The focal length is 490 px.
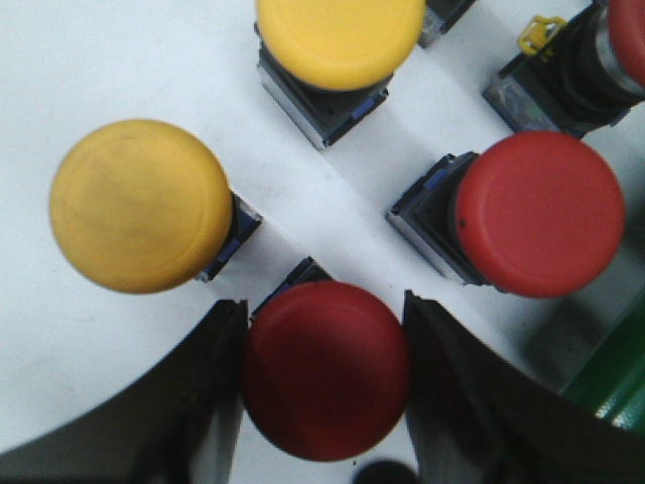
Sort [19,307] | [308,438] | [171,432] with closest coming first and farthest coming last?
[171,432] < [308,438] < [19,307]

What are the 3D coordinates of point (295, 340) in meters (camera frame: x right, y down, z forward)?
(-0.006, 0.026, 0.106)

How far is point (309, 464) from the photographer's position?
7.11 inches

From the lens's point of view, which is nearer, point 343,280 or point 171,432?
point 171,432

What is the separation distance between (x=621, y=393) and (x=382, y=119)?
11.6 cm

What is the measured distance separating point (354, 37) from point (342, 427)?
8.4 centimetres

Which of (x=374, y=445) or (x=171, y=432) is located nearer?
(x=171, y=432)

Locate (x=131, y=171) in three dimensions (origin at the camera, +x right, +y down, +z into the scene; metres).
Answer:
(-0.041, -0.010, 0.105)

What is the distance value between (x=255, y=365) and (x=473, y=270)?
76 millimetres

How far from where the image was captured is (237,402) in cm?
11.1

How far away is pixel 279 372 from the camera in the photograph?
105 millimetres

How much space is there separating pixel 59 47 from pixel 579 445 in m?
0.20

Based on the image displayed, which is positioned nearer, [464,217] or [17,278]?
[464,217]

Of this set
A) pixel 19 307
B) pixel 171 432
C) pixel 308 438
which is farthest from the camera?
pixel 19 307

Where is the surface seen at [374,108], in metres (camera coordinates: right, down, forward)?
(0.017, -0.038, 0.167)

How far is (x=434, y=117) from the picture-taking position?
189 millimetres

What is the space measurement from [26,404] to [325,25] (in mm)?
163

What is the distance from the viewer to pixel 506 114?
18.5 centimetres

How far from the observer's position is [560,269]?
4.40 inches

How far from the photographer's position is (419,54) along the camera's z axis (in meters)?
0.19

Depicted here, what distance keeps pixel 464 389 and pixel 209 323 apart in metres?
0.05

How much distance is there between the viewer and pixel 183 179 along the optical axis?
0.11m

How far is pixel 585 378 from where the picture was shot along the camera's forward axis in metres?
0.13
